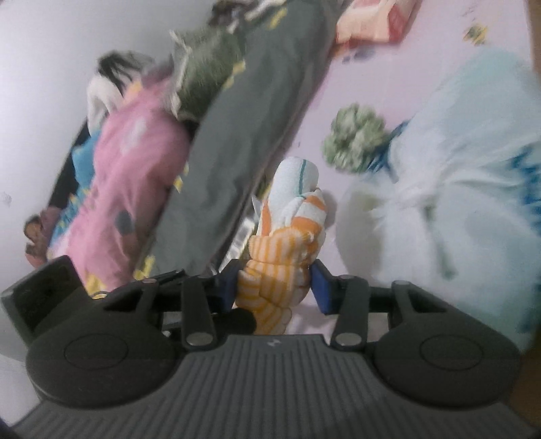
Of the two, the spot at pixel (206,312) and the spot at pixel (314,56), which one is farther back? The spot at pixel (314,56) is deeper.
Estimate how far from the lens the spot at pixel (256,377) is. Estimated at 46 mm.
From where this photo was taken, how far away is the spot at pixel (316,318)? Maybe 224 mm.
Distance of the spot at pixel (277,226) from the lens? Its depth is about 127 mm.
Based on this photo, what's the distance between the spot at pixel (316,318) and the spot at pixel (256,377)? Approximately 196 mm.
